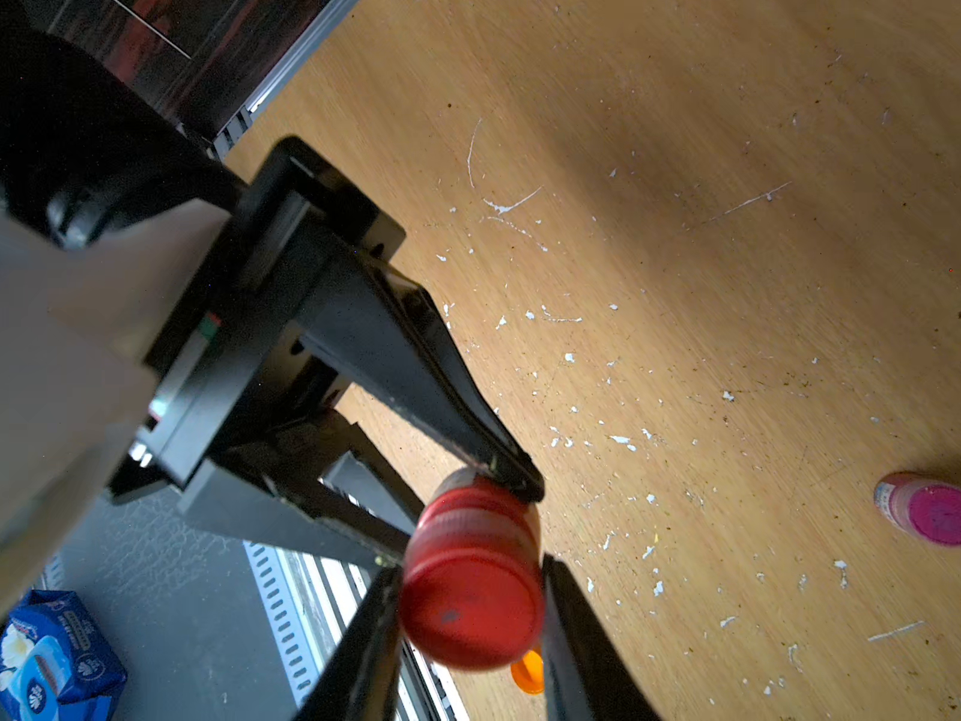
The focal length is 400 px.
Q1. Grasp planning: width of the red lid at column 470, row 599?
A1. To grasp the red lid at column 470, row 599, the gripper must open about 2.9 cm.

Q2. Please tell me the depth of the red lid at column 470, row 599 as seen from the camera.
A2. As far as I can tell, the red lid at column 470, row 599 is 8.2 cm from the camera.

